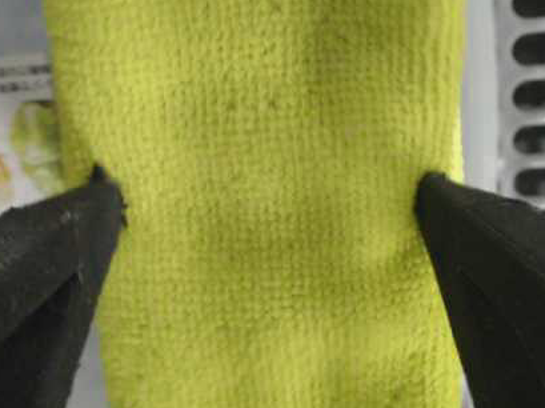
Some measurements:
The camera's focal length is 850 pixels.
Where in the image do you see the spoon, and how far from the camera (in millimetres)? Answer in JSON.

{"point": null, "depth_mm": null}

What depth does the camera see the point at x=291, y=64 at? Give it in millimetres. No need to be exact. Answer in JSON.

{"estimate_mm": 141}

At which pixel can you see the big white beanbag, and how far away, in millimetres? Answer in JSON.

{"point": null, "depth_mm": null}

